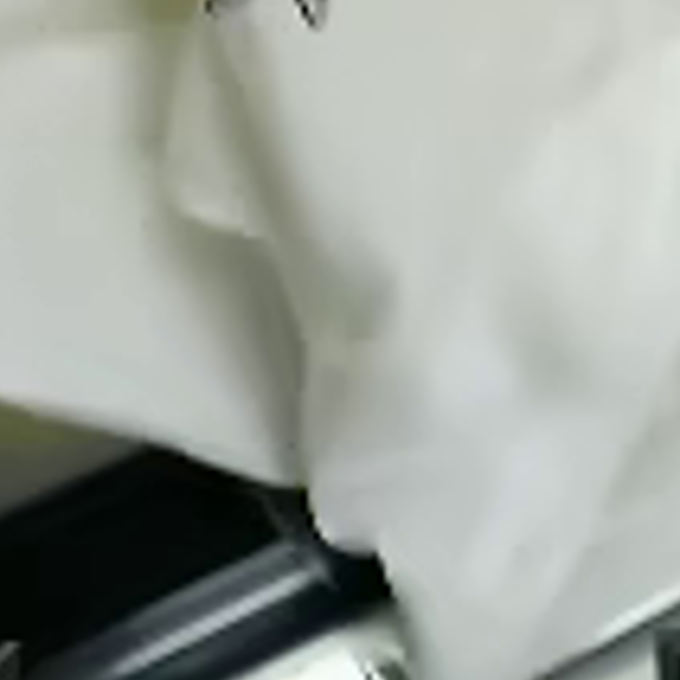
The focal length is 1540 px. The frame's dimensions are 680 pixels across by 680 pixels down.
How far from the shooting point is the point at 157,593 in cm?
35.5

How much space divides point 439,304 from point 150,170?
6.7 cm

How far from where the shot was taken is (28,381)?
0.332 metres

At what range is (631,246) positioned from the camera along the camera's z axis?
333 millimetres

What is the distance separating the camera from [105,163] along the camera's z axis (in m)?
0.325

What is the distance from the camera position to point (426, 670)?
376 mm

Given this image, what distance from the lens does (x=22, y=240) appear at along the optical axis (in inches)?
12.72

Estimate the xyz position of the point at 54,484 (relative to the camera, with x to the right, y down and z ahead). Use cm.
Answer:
(-6.4, 3.2, 34.2)

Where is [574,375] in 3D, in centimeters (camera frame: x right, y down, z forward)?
(5.1, 0.8, 33.9)

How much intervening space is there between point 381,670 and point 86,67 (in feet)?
0.528

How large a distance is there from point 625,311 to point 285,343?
75 mm

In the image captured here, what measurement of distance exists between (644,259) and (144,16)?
117mm

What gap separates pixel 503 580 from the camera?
362 millimetres

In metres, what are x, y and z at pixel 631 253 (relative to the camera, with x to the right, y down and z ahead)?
(0.062, -0.018, 0.333)

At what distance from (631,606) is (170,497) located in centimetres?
12.7

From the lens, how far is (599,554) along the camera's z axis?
1.263ft

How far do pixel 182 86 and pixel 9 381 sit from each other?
0.073 metres

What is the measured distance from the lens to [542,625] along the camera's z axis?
380 mm
